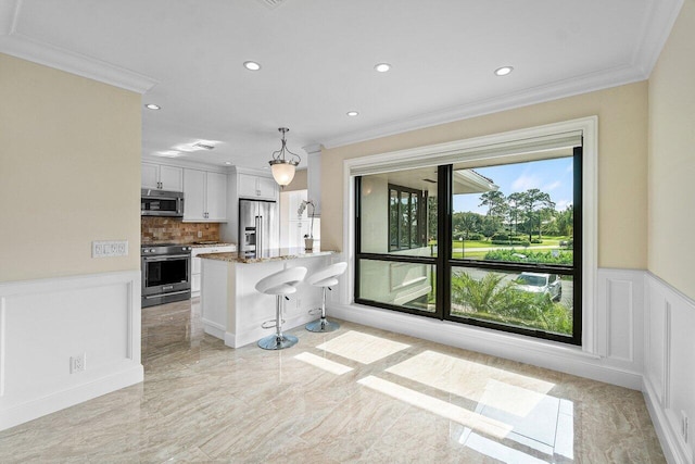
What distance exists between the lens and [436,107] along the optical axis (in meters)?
3.28

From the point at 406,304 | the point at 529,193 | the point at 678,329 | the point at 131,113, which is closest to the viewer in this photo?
the point at 678,329

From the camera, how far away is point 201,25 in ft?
6.40

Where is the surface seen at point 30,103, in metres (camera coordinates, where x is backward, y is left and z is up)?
(-2.16, 2.08, 0.84)

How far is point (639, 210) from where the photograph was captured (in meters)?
2.51

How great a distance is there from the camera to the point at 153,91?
9.50 feet

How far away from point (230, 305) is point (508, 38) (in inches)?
130

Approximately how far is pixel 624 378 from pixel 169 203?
6270mm

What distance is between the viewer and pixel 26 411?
83.7 inches

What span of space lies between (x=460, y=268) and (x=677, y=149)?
6.81ft

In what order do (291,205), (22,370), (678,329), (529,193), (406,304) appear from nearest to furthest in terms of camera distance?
(678,329) → (22,370) → (529,193) → (406,304) → (291,205)

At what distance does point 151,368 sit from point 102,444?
1.02 m

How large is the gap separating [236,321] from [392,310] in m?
1.83

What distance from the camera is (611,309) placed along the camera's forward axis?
2.62m

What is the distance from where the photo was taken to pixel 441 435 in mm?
2004

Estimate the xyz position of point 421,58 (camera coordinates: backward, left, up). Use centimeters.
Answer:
(-233, -53, 123)

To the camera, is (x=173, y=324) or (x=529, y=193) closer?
(x=529, y=193)

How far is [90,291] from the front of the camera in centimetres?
241

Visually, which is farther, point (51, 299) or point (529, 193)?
point (529, 193)

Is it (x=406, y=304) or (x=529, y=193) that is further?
(x=406, y=304)

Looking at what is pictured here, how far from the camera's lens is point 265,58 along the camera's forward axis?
232 centimetres

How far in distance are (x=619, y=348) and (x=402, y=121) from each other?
113 inches

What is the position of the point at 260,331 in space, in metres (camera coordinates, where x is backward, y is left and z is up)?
(-3.62, 0.96, -1.10)
